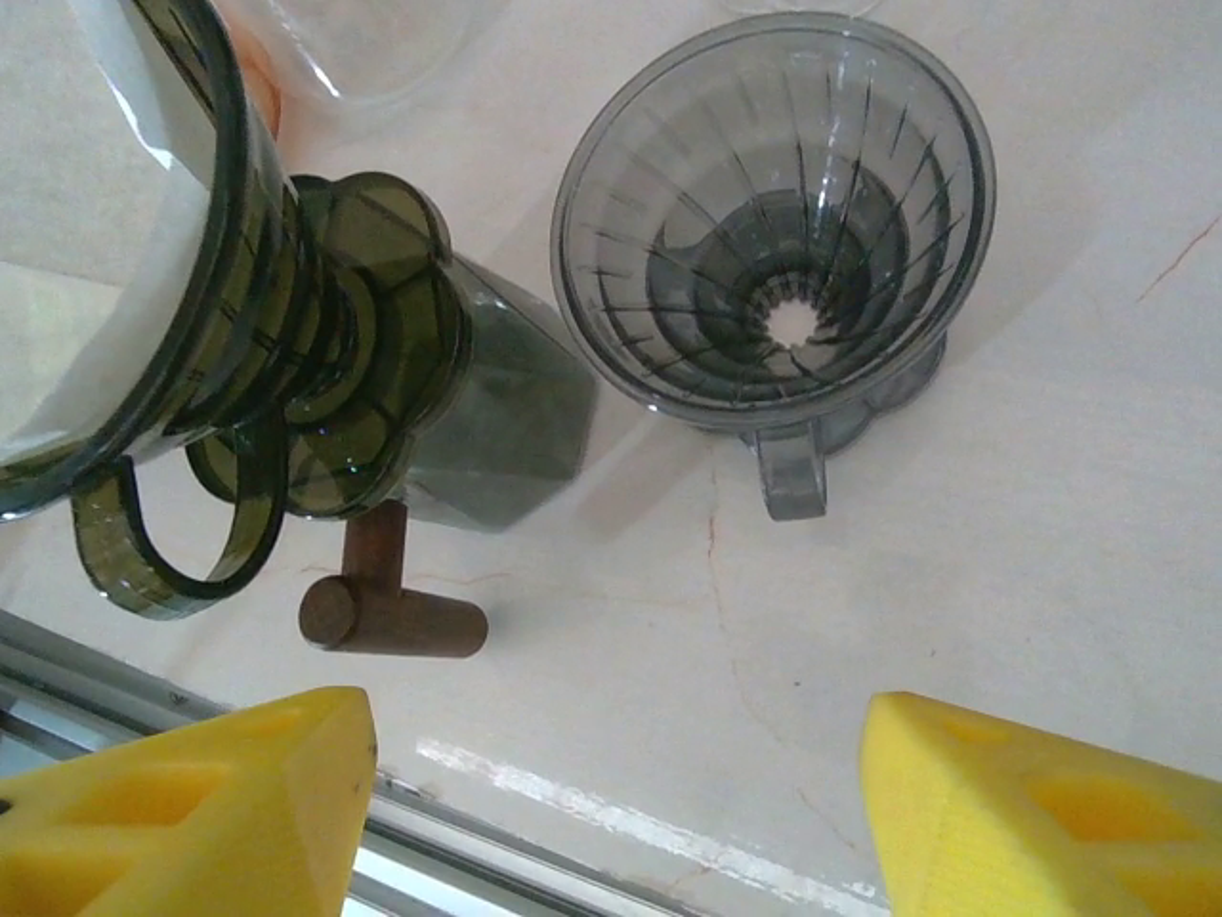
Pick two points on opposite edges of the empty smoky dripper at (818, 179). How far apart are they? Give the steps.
True span ~ 10.4 cm
Edge pixels: (639, 401), (922, 51)
Span in pixels = sqrt((922 - 639)**2 + (401 - 51)**2) = 450 px
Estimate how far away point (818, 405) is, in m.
0.168
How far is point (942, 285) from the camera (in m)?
0.165
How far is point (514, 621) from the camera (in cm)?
27.3
